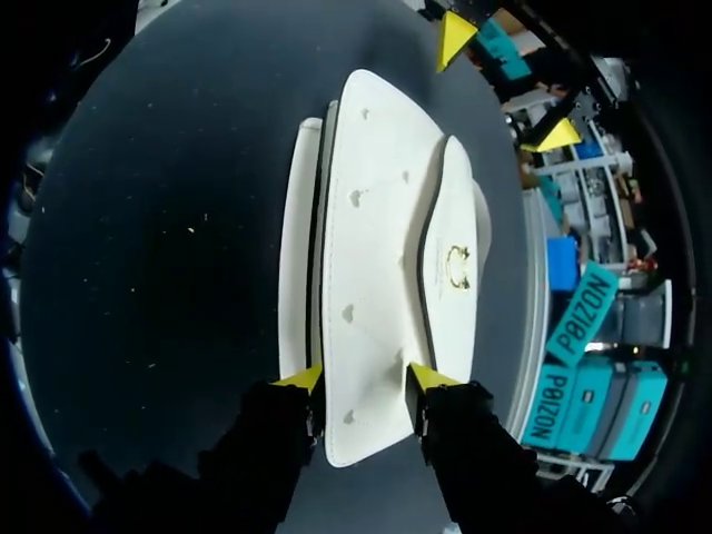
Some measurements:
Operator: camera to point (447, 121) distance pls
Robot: Its depth is about 25.0 cm.
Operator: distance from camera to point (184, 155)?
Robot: Roughly 8.7 cm from the viewpoint.
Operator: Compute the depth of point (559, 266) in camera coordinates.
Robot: 62.3 cm or so.
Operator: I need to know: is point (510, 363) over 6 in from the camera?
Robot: yep
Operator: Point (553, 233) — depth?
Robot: Its depth is about 79.6 cm.
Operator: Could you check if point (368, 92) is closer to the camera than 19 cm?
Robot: yep
